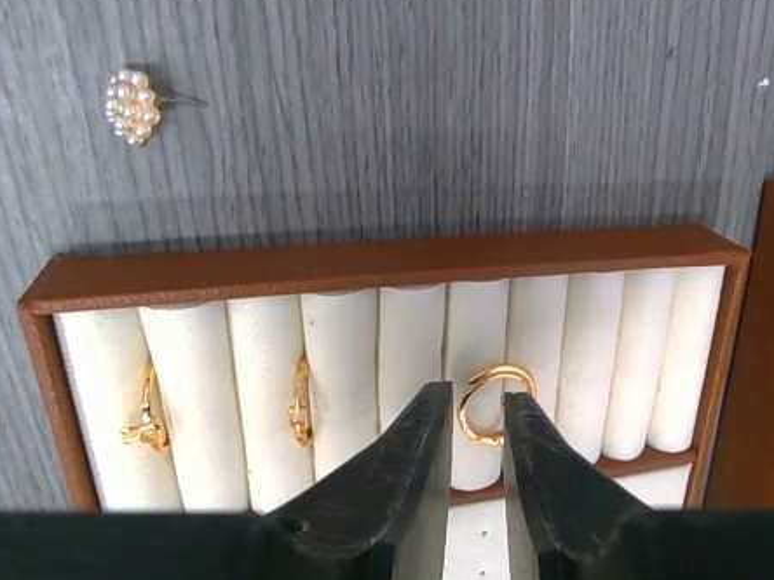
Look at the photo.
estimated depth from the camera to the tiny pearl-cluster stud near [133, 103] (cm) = 13
